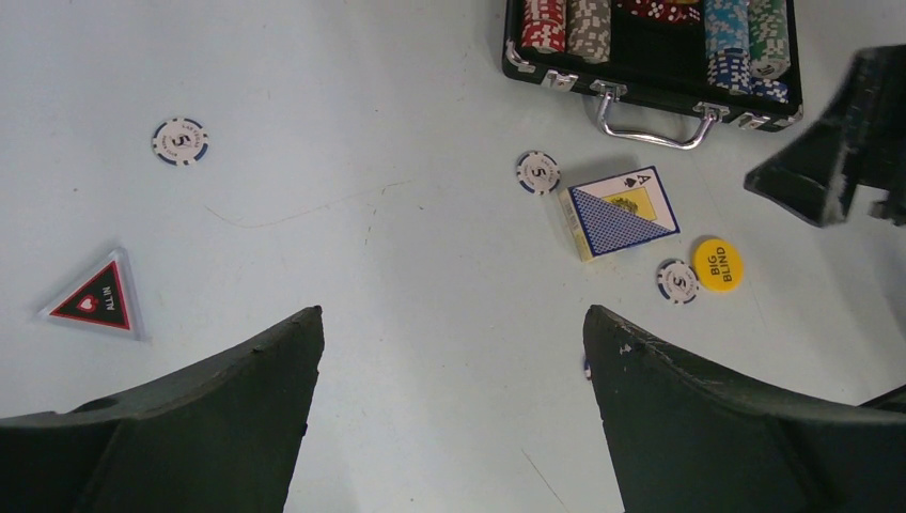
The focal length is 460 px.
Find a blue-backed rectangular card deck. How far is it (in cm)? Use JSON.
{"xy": [618, 211], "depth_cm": 39.8}
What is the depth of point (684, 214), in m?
0.434
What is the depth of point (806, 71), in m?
0.501
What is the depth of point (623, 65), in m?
0.408
